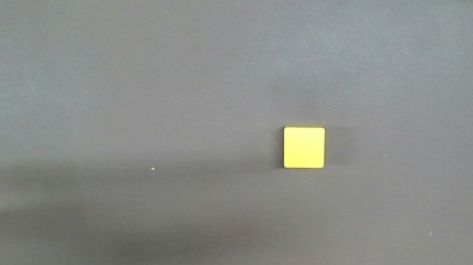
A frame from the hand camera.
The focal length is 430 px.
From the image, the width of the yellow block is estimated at 1.9 in.
